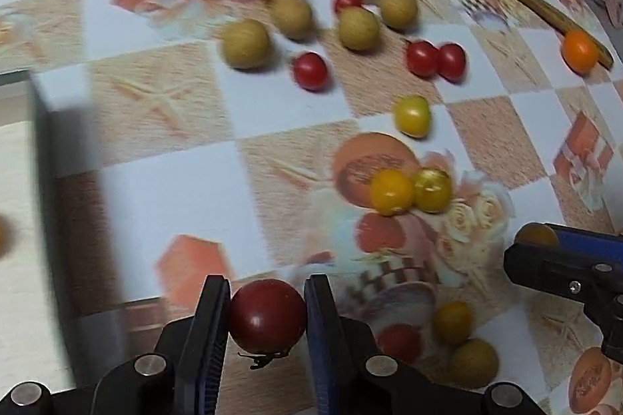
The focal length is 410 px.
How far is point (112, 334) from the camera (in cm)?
15.2
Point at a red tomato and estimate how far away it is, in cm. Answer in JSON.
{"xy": [309, 67], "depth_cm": 20.3}
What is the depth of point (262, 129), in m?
0.201
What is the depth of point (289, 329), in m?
0.109
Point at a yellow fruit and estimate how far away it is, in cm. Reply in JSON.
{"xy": [390, 187], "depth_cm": 18.5}
